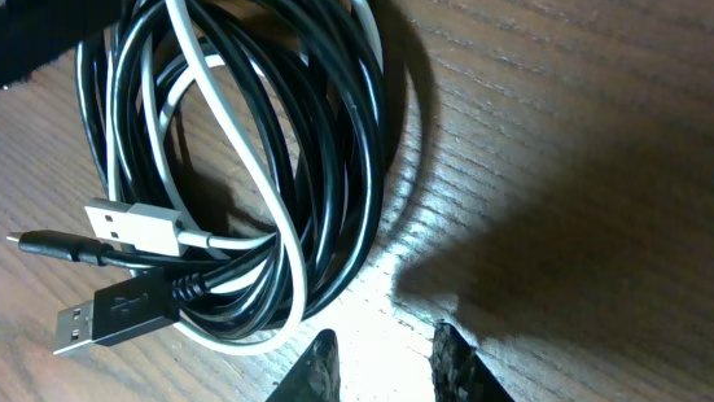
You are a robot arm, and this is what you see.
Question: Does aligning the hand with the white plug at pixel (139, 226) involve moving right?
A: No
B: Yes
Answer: A: No

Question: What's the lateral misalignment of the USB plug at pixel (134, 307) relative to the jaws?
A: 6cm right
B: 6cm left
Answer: B: 6cm left

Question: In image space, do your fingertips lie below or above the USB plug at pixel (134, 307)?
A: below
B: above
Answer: A: below

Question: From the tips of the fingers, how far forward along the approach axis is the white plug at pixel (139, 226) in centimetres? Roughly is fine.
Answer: 3cm

